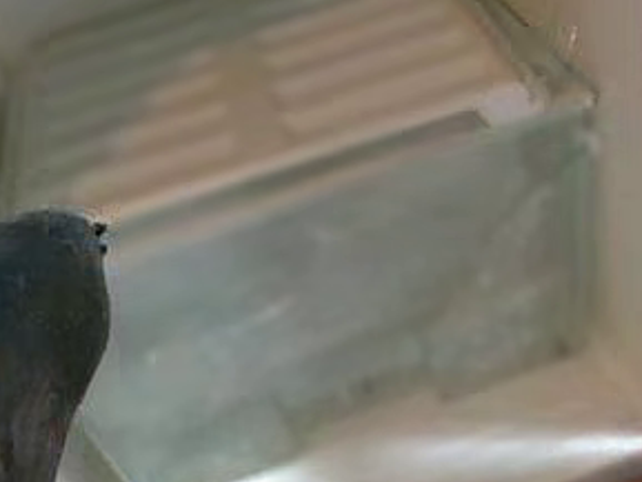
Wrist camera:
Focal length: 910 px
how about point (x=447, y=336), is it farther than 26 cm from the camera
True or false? true
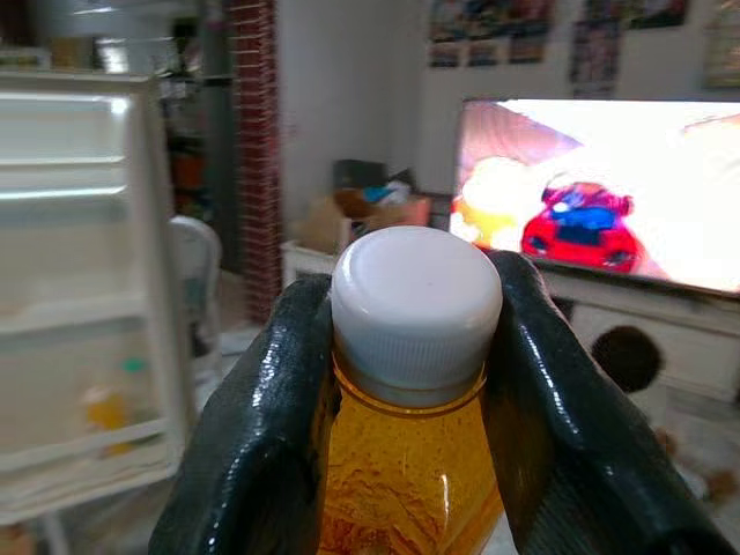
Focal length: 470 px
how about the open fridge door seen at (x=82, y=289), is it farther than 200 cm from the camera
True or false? false
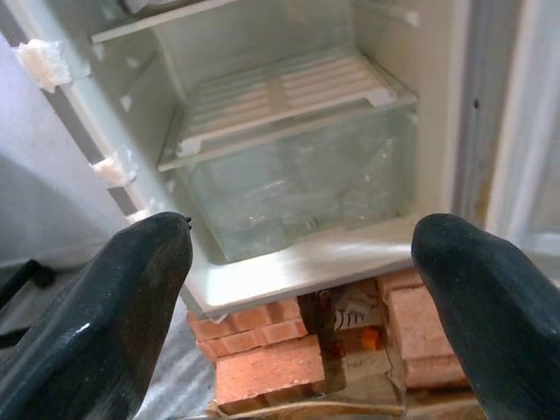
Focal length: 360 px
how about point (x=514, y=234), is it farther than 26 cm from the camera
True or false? true
